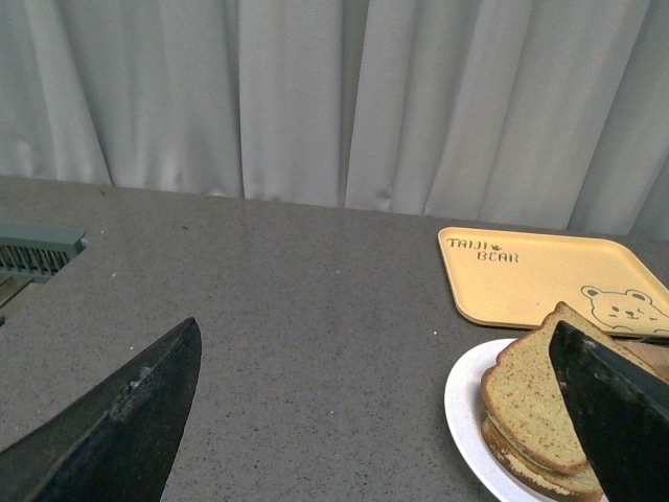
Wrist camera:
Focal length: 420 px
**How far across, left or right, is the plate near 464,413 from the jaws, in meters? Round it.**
right by 0.11m

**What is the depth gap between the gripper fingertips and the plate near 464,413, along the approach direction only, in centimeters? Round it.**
17cm

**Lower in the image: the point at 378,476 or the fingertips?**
the point at 378,476

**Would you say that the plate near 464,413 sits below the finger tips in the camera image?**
yes

